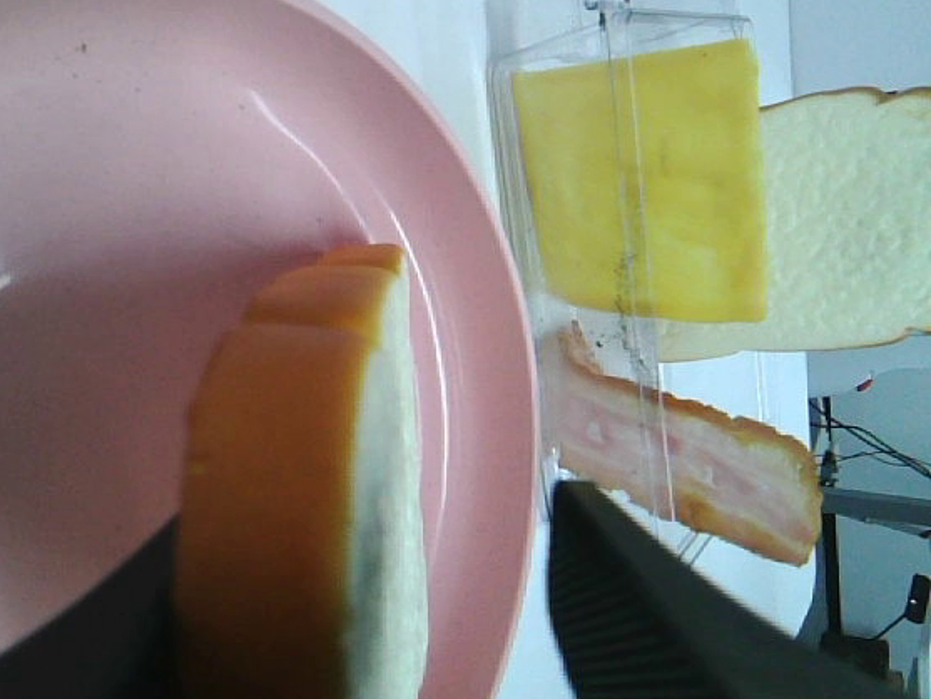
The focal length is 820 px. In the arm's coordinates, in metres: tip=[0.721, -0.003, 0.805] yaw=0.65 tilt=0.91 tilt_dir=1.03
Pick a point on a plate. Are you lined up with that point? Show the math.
Plate: pixel (104, 144)
Going straight down, the gripper lands at: (115, 464)
Error right in the picture: about -0.002 m
Error up in the picture: about 0.063 m
Picture right, in the arm's axes = (cos(yaw), sin(yaw)) = (cos(0.65), sin(0.65)) = (0.796, 0.605)
Picture up, in the arm's axes = (-sin(yaw), cos(yaw)) = (-0.605, 0.796)
Move = error right * picture right + error up * picture up = -0.002 * (0.796, 0.605) + 0.063 * (-0.605, 0.796) = (-0.040, 0.049) m
Target = tip + move = (0.721, -0.003) + (-0.040, 0.049) = (0.681, 0.046) m
Length of the move = sqrt((-0.040)^2 + 0.049^2) = 0.063 m
Lined up (within 0.02 m)? 0.063 >= 0.02, so no
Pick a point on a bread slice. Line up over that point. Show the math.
Bread slice: pixel (848, 153)
Going straight down, the gripper lands at: (115, 464)
Error right in the picture: about 0.264 m
Error up in the picture: about 0.087 m
Picture right, in the arm's axes = (cos(yaw), sin(yaw)) = (cos(0.65), sin(0.65)) = (0.796, 0.605)
Picture up, in the arm's axes = (-sin(yaw), cos(yaw)) = (-0.605, 0.796)
Move = error right * picture right + error up * picture up = 0.264 * (0.796, 0.605) + 0.087 * (-0.605, 0.796) = (0.158, 0.229) m
Target = tip + move = (0.721, -0.003) + (0.158, 0.229) = (0.879, 0.226) m
Length of the move = sqrt(0.158^2 + 0.229^2) = 0.278 m
Lined up to begin with (within 0.02 m)? 0.278 >= 0.02, so no
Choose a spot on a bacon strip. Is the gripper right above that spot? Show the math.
Bacon strip: pixel (742, 477)
Going straight down, the gripper lands at: (115, 464)
Error right in the picture: about 0.169 m
Error up in the picture: about -0.022 m
Picture right, in the arm's axes = (cos(yaw), sin(yaw)) = (cos(0.65), sin(0.65)) = (0.796, 0.605)
Picture up, in the arm's axes = (-sin(yaw), cos(yaw)) = (-0.605, 0.796)
Move = error right * picture right + error up * picture up = 0.169 * (0.796, 0.605) + (-0.022) * (-0.605, 0.796) = (0.148, 0.085) m
Target = tip + move = (0.721, -0.003) + (0.148, 0.085) = (0.869, 0.082) m
Length of the move = sqrt(0.148^2 + 0.085^2) = 0.171 m
Lined up (within 0.02 m)? 0.171 >= 0.02, so no
